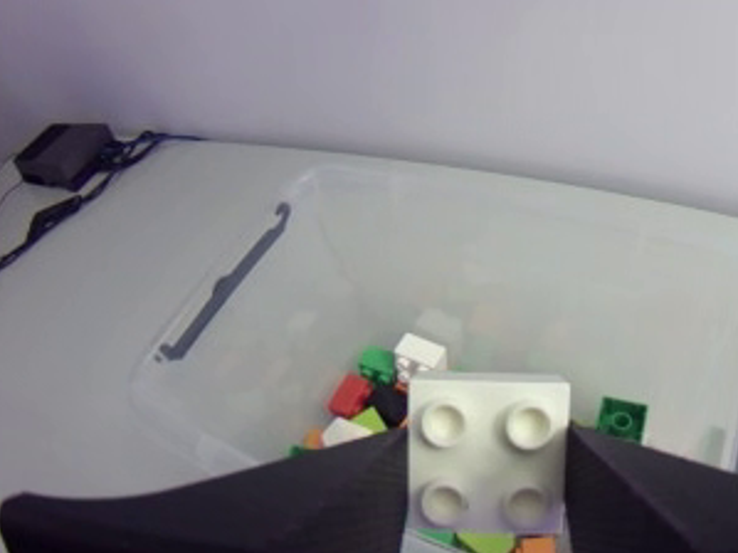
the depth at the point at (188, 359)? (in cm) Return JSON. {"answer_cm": 30.0}
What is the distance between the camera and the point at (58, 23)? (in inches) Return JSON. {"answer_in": 31.8}
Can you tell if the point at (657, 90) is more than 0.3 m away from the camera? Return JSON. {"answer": true}
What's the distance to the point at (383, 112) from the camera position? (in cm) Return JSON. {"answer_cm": 62.7}
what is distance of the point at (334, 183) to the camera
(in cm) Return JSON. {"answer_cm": 34.6}
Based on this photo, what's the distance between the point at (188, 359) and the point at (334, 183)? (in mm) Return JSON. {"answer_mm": 137}
